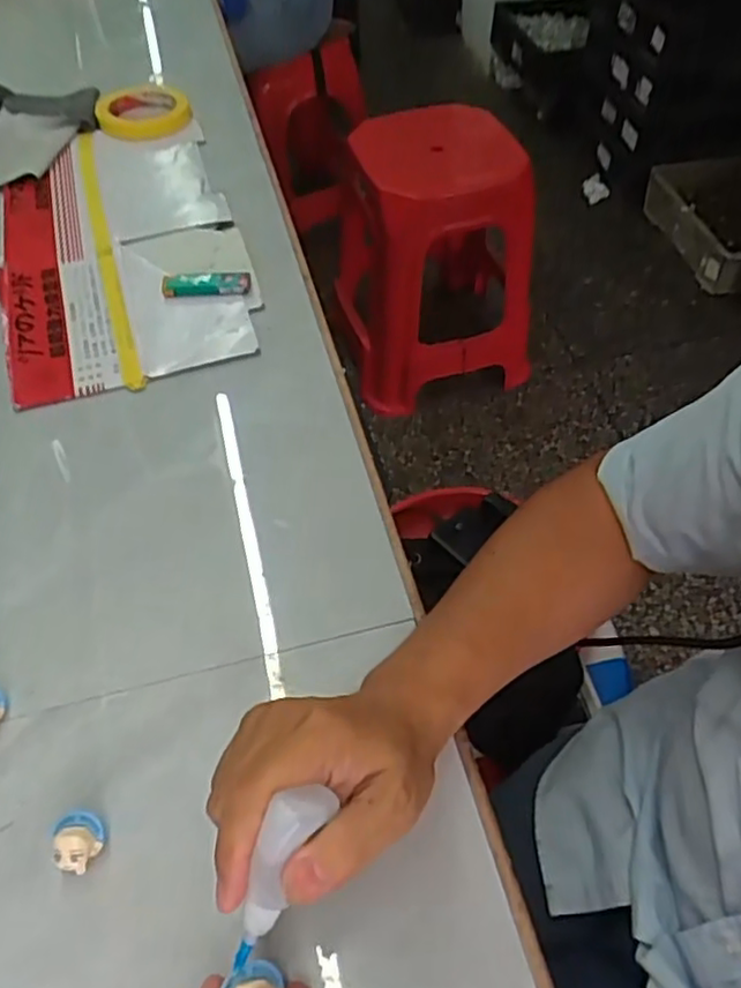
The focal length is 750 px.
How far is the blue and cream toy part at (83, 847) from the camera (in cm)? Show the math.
Edges: (80, 810), (79, 875)
Real span ≈ 3.5 cm
Span in pixels = √((80 - 79)² + (875 - 810)²) = 65 px
Distance from the camera = focal length × real span / span in pixels = 750 × 3.5 / 65 = 40.4 cm
